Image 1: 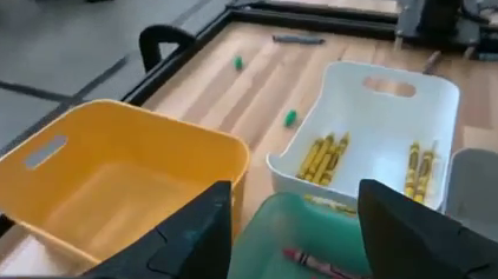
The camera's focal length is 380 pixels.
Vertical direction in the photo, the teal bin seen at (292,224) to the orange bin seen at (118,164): up.
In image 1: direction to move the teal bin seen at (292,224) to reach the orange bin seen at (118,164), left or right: left
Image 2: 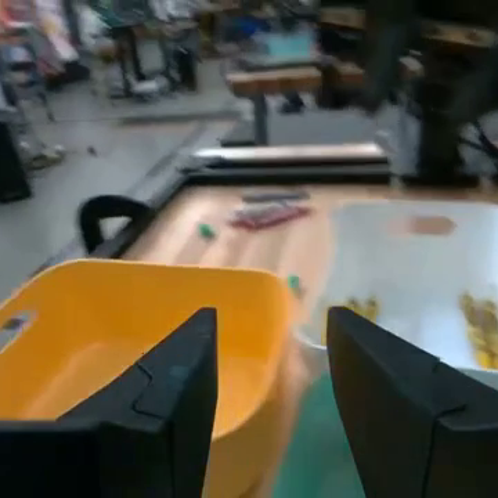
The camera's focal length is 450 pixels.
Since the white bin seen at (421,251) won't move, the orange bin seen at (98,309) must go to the right in the image to meet it.
